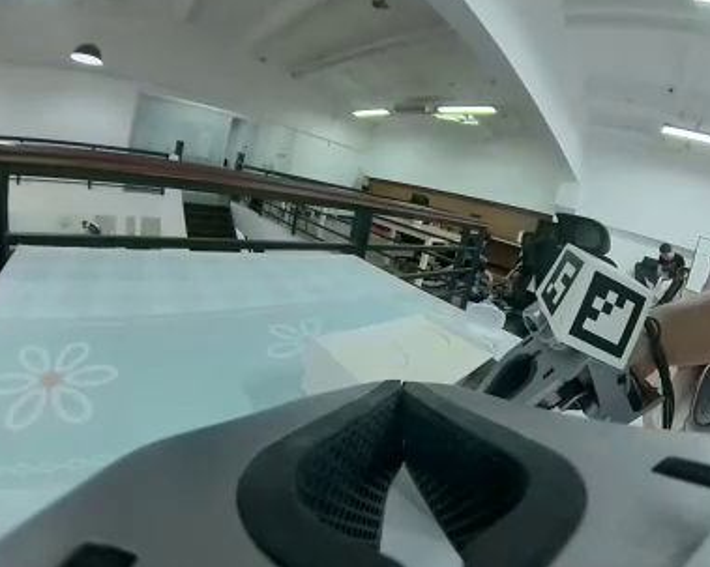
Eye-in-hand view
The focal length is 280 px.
Guess how far pixel [531, 30] is from the lens.
Options: 2.66 m | 1.46 m

1.46 m

How far is it from pixel [591, 25] over to pixel [227, 62]?
Options: 9.04 m | 2.82 m | 4.16 m | 6.13 m

6.13 m

Compare the depth of pixel [577, 158] and pixel [523, 218]. Which is farther?
Options: pixel [523, 218] | pixel [577, 158]

pixel [523, 218]

Could you figure out which of pixel [193, 158] and pixel [227, 62] is farther away?
Options: pixel [227, 62] | pixel [193, 158]

pixel [193, 158]

